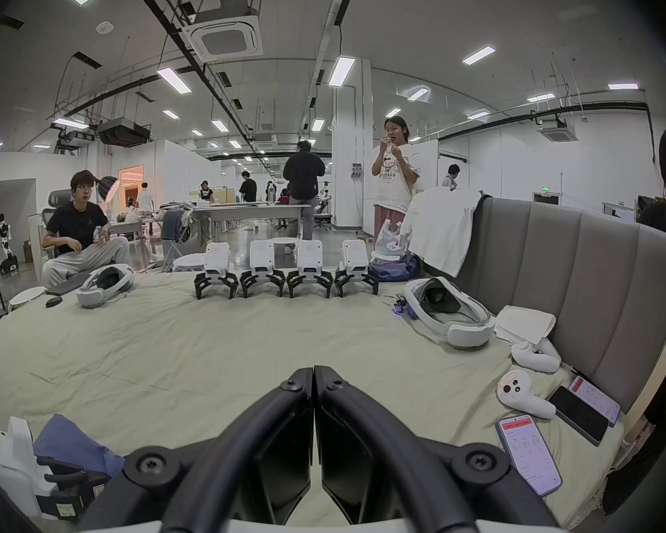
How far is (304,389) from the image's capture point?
0.082 metres

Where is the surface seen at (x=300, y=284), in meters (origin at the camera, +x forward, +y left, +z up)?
(0.893, 0.125, -0.072)

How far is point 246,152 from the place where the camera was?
23.526 ft

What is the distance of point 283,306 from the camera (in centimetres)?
69.4

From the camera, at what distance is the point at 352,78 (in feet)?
16.644

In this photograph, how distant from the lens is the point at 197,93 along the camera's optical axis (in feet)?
15.616

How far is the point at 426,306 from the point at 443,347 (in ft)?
0.681

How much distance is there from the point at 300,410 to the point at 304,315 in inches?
22.99

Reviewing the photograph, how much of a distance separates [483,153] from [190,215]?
27.588ft

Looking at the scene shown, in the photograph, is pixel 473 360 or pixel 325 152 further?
pixel 325 152

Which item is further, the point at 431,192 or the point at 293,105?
the point at 293,105

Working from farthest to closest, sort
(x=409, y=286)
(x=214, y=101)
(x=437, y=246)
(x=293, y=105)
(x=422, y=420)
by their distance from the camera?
(x=293, y=105)
(x=214, y=101)
(x=437, y=246)
(x=409, y=286)
(x=422, y=420)

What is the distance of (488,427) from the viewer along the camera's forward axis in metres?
0.259

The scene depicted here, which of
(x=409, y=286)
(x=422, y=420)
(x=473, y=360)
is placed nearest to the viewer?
(x=422, y=420)

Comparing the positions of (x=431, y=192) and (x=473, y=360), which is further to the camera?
(x=431, y=192)

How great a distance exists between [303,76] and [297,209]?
578.5cm

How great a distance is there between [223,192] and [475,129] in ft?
28.331

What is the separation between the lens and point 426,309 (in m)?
0.673

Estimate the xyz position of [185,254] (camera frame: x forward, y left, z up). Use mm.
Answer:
(2331, 1705, 141)

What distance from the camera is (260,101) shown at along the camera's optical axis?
6.154 m

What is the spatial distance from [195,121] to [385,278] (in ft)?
28.659

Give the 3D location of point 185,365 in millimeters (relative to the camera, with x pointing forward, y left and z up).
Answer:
(385, 302, -205)

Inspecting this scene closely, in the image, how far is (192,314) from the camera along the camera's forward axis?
1.975 ft
